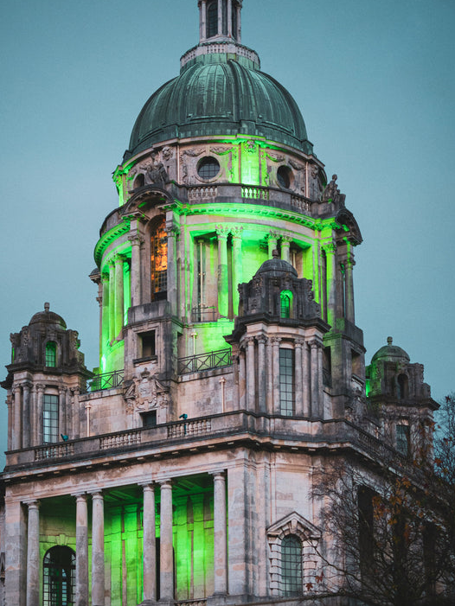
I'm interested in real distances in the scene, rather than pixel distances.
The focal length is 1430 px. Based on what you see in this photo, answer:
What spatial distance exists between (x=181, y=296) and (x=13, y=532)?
50.6 feet

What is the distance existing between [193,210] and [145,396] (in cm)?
1095

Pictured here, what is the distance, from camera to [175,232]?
76864mm

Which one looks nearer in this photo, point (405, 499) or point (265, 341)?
point (405, 499)

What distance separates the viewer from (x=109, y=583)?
71792 mm

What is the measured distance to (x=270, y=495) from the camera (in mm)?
65961

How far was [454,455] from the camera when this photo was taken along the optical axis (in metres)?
53.7

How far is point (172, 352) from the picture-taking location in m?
73.9

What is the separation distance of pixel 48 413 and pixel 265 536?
52.1 feet

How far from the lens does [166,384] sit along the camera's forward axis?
72958 millimetres

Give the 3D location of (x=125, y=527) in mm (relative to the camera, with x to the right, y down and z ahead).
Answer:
(-5163, 11422, 72770)

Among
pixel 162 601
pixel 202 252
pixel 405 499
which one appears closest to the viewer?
pixel 405 499

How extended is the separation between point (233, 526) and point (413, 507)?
1525 centimetres

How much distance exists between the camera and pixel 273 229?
78124mm

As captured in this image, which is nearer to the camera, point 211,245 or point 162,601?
point 162,601

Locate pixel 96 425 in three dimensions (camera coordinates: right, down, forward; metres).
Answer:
(-6.90, 6.46, 75.31)

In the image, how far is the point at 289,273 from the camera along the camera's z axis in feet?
231

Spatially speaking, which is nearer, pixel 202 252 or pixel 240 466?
pixel 240 466

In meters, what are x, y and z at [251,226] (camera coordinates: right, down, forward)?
(1.29, -4.14, 77.86)

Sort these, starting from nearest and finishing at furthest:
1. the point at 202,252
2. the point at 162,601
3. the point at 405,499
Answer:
the point at 405,499 < the point at 162,601 < the point at 202,252

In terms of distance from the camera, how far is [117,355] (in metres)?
78.7

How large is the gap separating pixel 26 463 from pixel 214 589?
12759 millimetres

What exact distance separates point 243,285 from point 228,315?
5353mm
